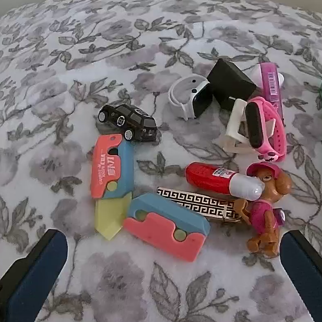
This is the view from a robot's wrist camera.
From this vantage point, how far off is the red tube seen at (x=220, y=181)?
a. 21.1 cm
b. 131.0 cm
c. 71.3 cm
d. 38.8 cm
Answer: a
Ignore everything else; how wide is the black toy car seen at (x=127, y=121)?
a. 2.3 cm
b. 3.4 cm
Answer: b
So which is further, the black toy car seen at (x=127, y=121) or the toy dog seen at (x=266, y=213)?
a. the toy dog
b. the black toy car
Answer: b
The toy dog seen at (x=266, y=213) from the black block seen at (x=231, y=79), distance?
a. 15.2 cm
b. 8.7 cm
Answer: a
Please determine how far apart the floral blanket seen at (x=132, y=309) and the white watch seen at (x=190, y=96) are.
a. 5.5 cm
b. 11.1 cm
c. 22.3 cm
d. 44.9 cm
Answer: c
